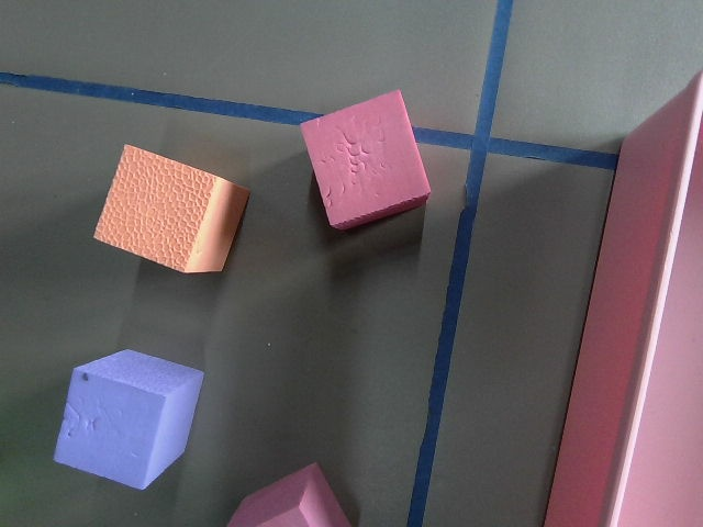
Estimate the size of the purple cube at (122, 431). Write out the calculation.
True size ≈ 8.2 cm
Endpoints: (109, 478), (144, 354)
Size in the image = √((144 − 109)² + (478 − 354)²) = 129 px
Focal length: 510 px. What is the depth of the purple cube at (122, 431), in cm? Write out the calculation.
Depth = focal length × true size / size in the image = 510 × 8.2 / 129 = 32.4 cm
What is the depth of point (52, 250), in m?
0.367
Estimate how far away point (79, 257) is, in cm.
36.5
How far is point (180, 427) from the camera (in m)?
0.338
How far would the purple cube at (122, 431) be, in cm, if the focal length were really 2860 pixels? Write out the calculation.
Depth = focal length × true size / size in the image = 2860 × 8.2 / 129 = 181.8 cm
